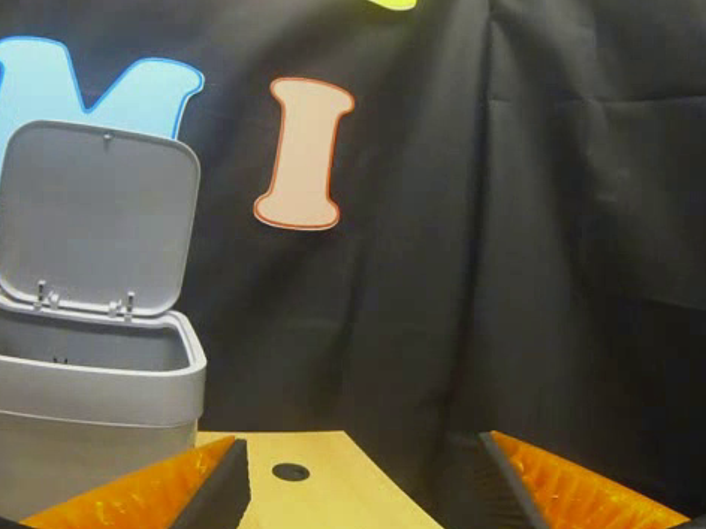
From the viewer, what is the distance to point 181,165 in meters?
0.436

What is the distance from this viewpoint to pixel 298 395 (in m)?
0.839

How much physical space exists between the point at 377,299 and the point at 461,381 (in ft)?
0.902

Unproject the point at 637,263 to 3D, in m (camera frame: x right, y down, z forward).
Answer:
(0.486, 0.005, 0.712)

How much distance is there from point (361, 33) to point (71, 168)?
678 millimetres

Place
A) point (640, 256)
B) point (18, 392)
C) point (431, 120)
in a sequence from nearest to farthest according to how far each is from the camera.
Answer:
point (18, 392) → point (640, 256) → point (431, 120)

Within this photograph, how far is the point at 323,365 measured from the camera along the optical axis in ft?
2.826

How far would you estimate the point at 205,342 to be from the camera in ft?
2.459

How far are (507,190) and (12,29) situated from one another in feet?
3.202

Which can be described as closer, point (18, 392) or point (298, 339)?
point (18, 392)

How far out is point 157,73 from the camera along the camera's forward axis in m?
0.656

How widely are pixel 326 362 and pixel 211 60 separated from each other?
0.638 m

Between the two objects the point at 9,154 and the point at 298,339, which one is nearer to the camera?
the point at 9,154

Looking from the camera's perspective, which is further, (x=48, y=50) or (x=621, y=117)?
(x=621, y=117)

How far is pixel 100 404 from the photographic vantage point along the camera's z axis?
0.837 ft

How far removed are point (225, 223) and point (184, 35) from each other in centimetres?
37.0

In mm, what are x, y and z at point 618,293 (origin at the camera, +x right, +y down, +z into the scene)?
(464, 64, 744)

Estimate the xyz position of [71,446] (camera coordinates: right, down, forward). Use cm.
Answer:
(-18.4, 13.8, 25.1)

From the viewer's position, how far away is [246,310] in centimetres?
78.2

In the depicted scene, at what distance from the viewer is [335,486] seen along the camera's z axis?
61.6 cm

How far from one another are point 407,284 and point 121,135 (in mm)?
642

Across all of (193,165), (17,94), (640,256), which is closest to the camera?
(193,165)

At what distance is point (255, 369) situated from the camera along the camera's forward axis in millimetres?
796
